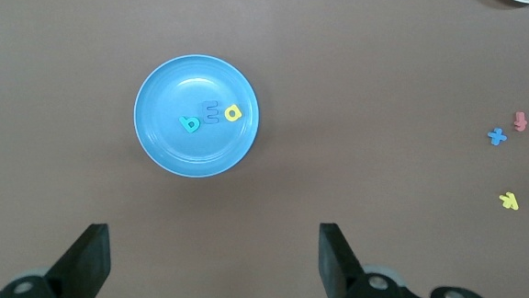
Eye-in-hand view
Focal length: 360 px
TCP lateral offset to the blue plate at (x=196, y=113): left: 5.7 centimetres
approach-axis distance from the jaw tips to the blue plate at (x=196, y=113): 42.1 centimetres
